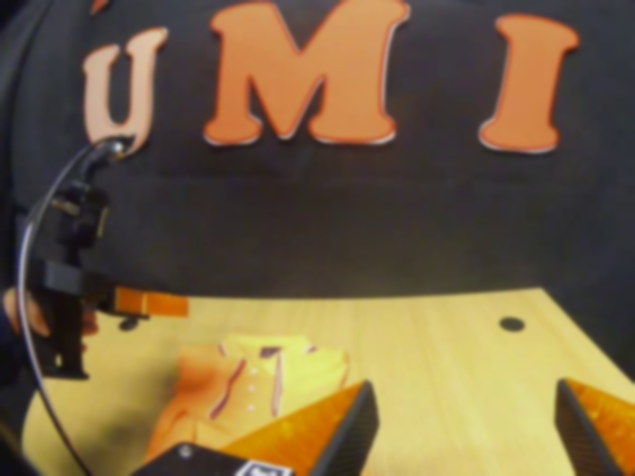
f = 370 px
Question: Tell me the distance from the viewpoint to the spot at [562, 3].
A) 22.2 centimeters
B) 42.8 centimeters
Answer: B) 42.8 centimeters

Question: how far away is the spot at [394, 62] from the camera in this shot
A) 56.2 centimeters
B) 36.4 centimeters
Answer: A) 56.2 centimeters

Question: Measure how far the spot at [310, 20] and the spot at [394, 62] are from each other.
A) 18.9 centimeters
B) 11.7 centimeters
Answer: A) 18.9 centimeters

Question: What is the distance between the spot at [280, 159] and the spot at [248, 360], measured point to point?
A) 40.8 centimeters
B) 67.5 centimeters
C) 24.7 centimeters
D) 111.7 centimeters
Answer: A) 40.8 centimeters

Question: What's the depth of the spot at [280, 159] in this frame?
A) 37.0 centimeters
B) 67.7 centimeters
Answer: B) 67.7 centimeters

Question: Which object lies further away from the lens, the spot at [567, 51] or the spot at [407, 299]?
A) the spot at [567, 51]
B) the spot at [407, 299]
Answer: B) the spot at [407, 299]

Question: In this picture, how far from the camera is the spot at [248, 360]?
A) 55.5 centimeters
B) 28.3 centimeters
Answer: A) 55.5 centimeters

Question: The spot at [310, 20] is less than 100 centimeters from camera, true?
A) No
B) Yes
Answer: B) Yes

